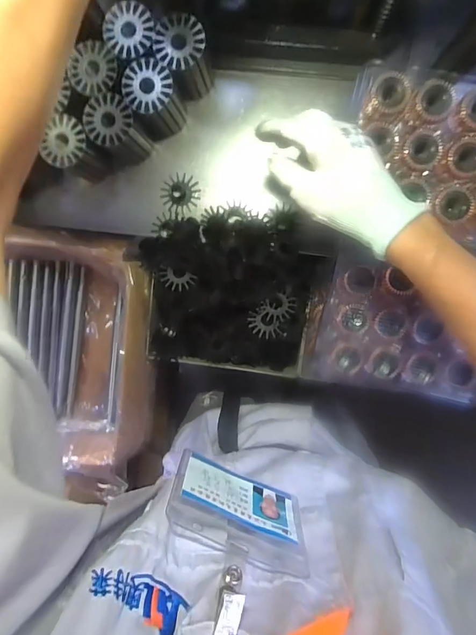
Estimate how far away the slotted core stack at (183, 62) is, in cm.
45.4
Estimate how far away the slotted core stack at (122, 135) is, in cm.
47.1
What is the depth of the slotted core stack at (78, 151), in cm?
47.5
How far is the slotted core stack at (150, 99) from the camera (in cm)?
46.3
